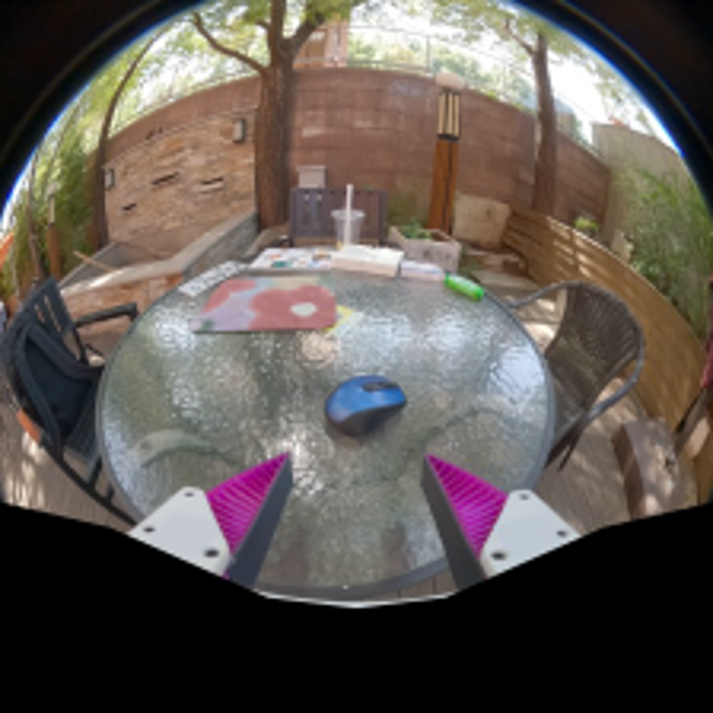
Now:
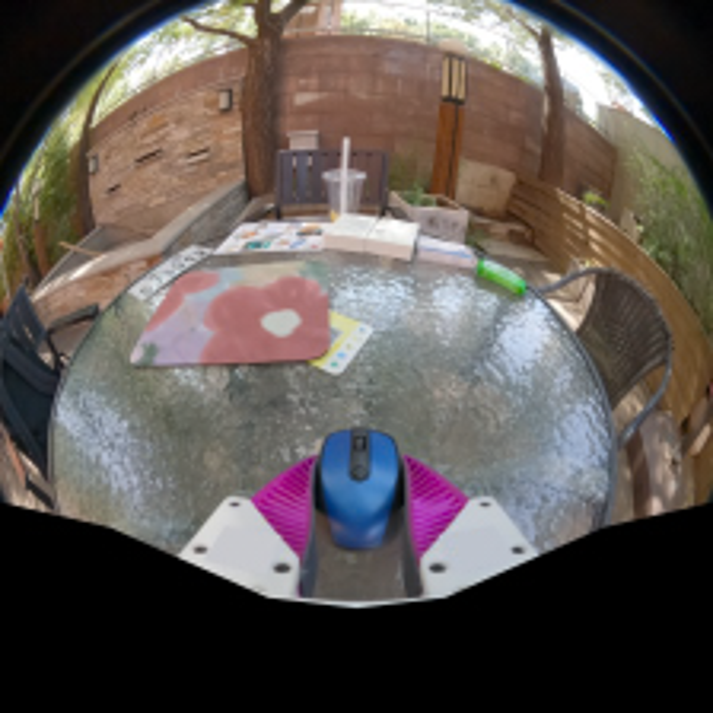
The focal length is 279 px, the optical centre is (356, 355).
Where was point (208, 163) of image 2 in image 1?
[222, 193]
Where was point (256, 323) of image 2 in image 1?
[286, 309]
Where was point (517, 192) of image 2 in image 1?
[511, 224]
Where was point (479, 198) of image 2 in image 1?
[475, 232]
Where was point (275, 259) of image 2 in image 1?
[297, 273]
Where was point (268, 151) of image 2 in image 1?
[279, 184]
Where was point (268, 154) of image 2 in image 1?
[279, 187]
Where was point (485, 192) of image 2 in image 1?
[481, 225]
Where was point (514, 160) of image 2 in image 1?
[508, 192]
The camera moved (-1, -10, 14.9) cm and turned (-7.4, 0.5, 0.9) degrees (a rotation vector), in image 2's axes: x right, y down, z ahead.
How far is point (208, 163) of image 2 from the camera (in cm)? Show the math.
Match in image 1: (222, 193)
Lens distortion: too large to triangulate
Estimated depth ≈ 220.5 cm
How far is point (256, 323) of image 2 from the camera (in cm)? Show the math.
Match in image 1: (286, 309)
Lens distortion: small
With the camera's turn undone = (286, 309) rotated by (7.4, -0.5, -0.9) degrees = (280, 272)
Disparity in y = 272 - 323 = -51 px
Pixels from centre = 272 - 355 = -83 px
Depth = (focal length · move down - pixels from centre · move ahead) / disparity = (279 · (-10) - (-83) · 14.9) / (-51) = (-2790 - (-1236.7)) / (-51) = -1553.3 / (-51) = 30.5 cm
